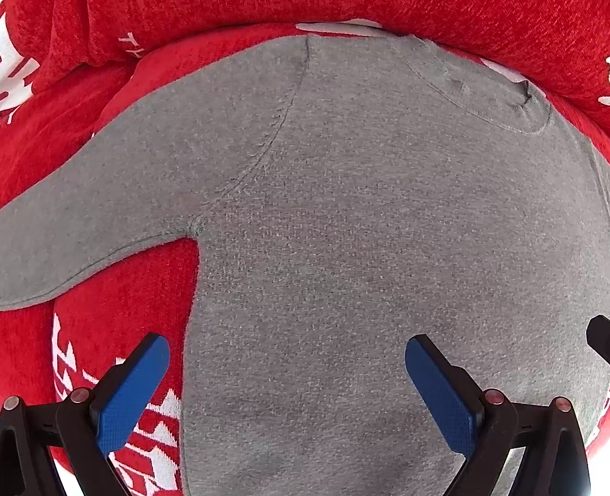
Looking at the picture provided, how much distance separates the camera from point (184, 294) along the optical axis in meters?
0.140

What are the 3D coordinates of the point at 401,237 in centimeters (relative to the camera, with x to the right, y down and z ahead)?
(4.7, -0.5, 13.4)

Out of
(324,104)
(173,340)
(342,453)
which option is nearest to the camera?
(342,453)

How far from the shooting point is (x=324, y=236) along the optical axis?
137 mm

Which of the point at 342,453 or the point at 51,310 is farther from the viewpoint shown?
the point at 51,310

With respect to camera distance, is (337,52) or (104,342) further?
(337,52)

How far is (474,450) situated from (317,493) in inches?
4.07

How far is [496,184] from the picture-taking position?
13.9cm

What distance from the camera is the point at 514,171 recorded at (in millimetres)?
140

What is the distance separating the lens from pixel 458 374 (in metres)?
0.076

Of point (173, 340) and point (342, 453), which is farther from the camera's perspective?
point (173, 340)

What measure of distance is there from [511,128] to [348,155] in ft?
0.419

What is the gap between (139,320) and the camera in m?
0.138

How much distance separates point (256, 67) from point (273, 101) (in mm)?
40

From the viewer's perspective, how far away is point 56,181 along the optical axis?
176 millimetres

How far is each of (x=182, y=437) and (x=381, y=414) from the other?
0.351 ft

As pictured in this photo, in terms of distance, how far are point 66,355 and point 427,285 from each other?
24.4 centimetres

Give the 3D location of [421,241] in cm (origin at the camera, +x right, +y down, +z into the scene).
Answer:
(5.8, -0.3, 13.3)

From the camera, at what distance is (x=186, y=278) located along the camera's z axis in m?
0.142

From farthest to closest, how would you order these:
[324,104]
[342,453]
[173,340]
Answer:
1. [324,104]
2. [173,340]
3. [342,453]

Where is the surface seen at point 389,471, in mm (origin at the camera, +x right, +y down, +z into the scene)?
(47, 118, 111)

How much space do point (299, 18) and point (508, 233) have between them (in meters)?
0.223

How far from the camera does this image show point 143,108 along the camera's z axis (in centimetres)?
17.6
